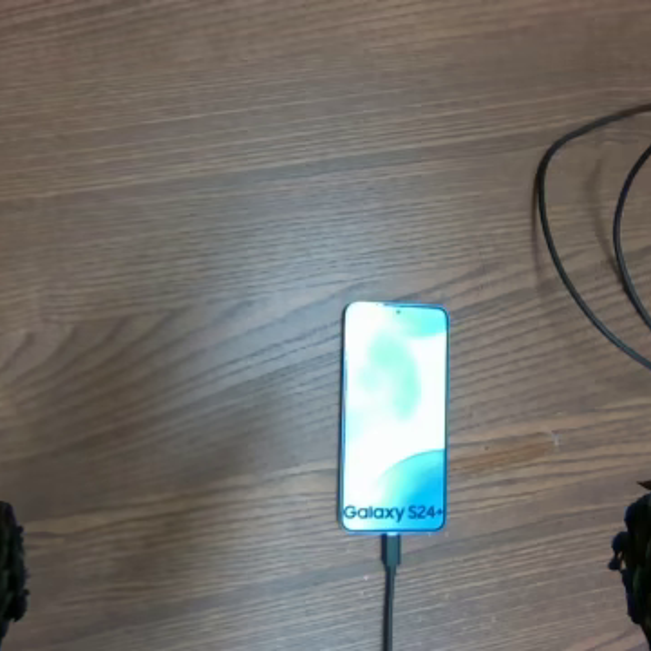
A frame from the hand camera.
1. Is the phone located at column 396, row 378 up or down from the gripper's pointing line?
Down.
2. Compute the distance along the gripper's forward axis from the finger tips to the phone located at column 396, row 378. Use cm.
Approximately 28.5 cm.
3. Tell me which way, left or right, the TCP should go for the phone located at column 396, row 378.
Right.
